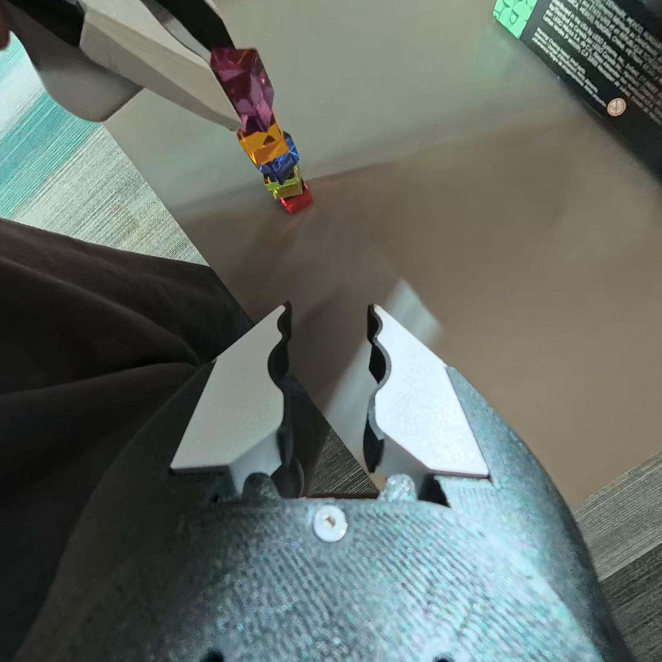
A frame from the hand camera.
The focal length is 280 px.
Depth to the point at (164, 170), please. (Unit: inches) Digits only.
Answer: 11.0
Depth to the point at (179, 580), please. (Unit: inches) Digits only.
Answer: 1.7
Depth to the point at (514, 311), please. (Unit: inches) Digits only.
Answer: 8.8
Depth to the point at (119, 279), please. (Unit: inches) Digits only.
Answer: 10.1
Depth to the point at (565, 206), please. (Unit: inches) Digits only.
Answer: 8.6
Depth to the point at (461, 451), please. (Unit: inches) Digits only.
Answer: 2.6
